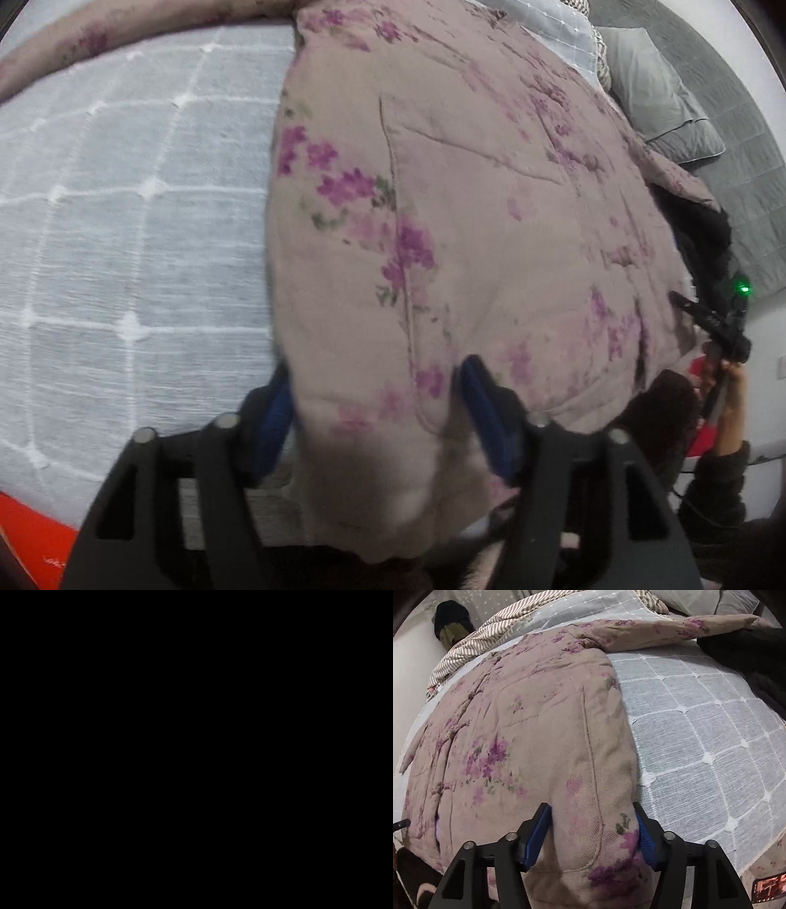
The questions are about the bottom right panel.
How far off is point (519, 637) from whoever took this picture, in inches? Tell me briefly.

Estimated at 22.7 inches.

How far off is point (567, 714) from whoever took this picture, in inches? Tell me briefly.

Estimated at 5.9 inches.

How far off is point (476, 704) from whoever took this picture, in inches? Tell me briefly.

Estimated at 9.3 inches.

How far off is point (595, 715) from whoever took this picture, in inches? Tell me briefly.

Estimated at 5.5 inches.

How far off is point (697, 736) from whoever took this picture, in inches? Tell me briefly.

Estimated at 5.6 inches.

